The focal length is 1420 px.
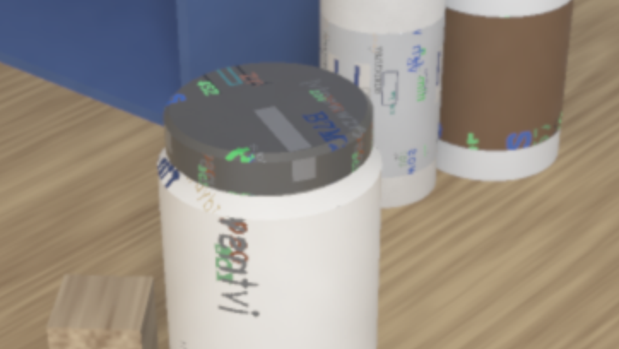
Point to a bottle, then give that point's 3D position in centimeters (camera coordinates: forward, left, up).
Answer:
(389,24), at (58.2, -3.2, 6.0)

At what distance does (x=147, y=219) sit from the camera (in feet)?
2.026

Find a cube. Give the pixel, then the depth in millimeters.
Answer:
(103, 339), 493 millimeters

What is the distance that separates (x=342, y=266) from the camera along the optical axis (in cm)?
44.4

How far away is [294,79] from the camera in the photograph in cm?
46.2

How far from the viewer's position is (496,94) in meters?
0.624

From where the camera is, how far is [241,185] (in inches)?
16.69

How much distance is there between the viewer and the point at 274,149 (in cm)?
42.2

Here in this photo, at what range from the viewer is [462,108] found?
63.2 centimetres

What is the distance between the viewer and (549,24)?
614 mm

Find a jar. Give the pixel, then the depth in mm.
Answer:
(271,257), 432 mm
